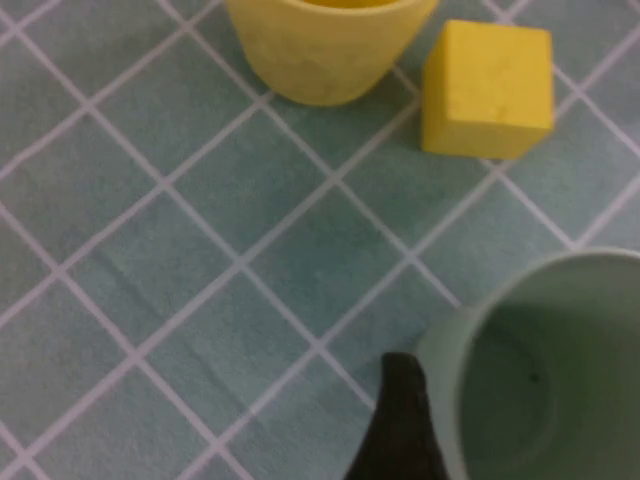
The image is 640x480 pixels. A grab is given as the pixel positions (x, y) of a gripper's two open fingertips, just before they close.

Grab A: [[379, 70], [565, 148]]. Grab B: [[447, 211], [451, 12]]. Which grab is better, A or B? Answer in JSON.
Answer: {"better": "B", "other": "blocked"}

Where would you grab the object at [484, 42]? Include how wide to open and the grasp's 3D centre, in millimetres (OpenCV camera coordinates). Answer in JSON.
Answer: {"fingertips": [[413, 32], [538, 187]], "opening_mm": 81, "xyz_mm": [61, -56, 246]}

